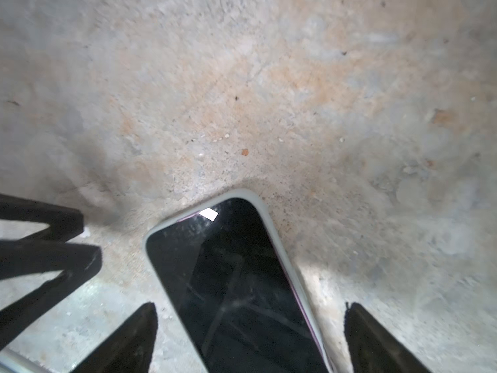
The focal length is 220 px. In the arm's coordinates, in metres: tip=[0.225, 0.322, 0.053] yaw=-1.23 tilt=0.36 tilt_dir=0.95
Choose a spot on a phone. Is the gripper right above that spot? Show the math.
Phone: at (221, 264)
Going straight down, the gripper lands at: (253, 285)
Offset right in the picture ≈ -0.017 m
Offset up in the picture ≈ 0.009 m
Picture right, in the arm's axes = (cos(yaw), sin(yaw)) = (cos(-1.23), sin(-1.23)) = (0.334, -0.942)
Picture up, in the arm's axes = (-sin(yaw), cos(yaw)) = (0.942, 0.334)
Move = offset right × picture right + offset up × picture up = -0.017 × (0.334, -0.942) + 0.009 × (0.942, 0.334) = (0.003, 0.019) m
Goal = tip + move = (0.225, 0.322) + (0.003, 0.019) = (0.228, 0.341) m
Length of the move = √(0.003² + 0.019²) = 0.019 m
Lined up (within 0.02 m)? 0.019 < 0.02, so yes
